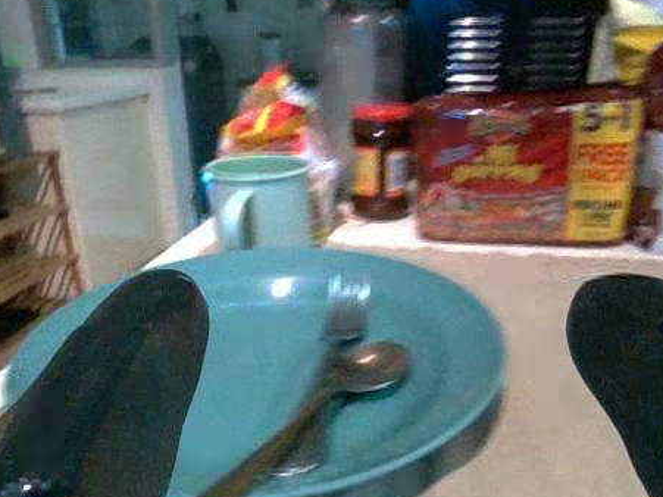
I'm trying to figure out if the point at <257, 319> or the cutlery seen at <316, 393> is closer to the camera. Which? the cutlery seen at <316, 393>
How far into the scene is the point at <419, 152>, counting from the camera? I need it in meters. 0.501 m
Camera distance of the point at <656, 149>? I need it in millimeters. 448 mm
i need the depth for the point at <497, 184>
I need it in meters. 0.483 m
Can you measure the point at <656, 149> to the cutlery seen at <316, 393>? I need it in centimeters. 34.8 cm
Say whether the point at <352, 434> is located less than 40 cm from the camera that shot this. yes
